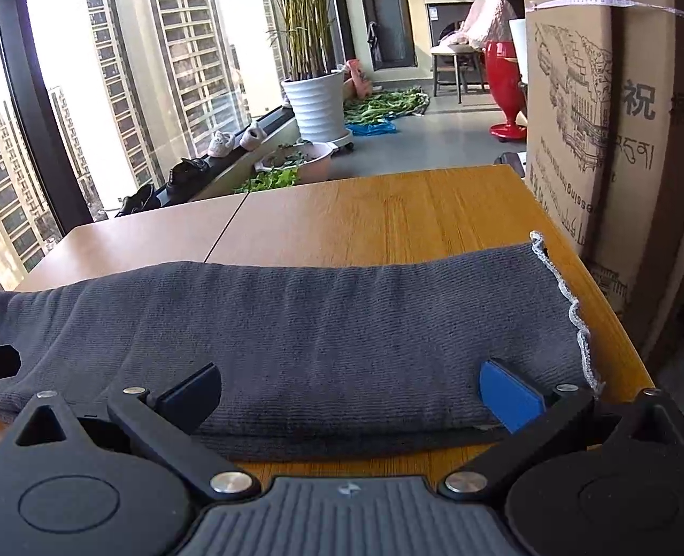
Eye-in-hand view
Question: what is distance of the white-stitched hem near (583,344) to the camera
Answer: Around 4.8 inches.

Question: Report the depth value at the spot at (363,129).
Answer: Around 87.4 inches.

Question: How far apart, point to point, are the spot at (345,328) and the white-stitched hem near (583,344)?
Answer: Around 3.7 inches.

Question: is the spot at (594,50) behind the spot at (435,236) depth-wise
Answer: Yes.

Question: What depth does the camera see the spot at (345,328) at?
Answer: Around 6.4 inches.

